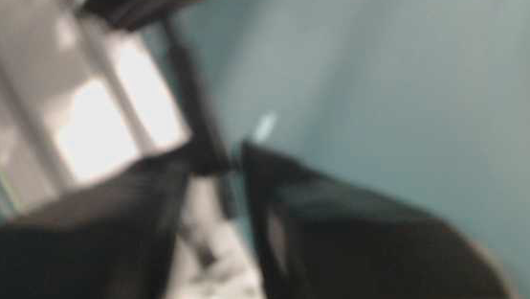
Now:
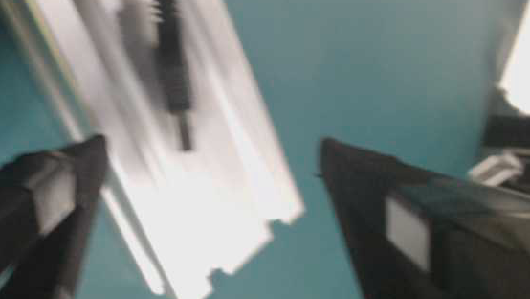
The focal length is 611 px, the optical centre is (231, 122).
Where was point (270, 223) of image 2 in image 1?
out of view
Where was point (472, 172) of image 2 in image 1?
out of view
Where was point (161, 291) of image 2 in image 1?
out of view
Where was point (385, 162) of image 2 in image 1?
on the gripper
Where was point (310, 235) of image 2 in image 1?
out of view
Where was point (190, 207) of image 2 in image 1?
out of view
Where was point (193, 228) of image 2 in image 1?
out of view
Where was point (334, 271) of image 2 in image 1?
out of view
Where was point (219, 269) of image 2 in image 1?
out of view
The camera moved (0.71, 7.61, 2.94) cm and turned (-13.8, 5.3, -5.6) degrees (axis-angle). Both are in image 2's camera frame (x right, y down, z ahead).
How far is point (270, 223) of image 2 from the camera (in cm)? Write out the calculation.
In image 1: out of view, so can't triangulate
Estimated depth ≈ 25.3 cm
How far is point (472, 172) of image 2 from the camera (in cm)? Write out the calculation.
In image 1: out of view, so can't triangulate
Estimated depth ≈ 34.0 cm
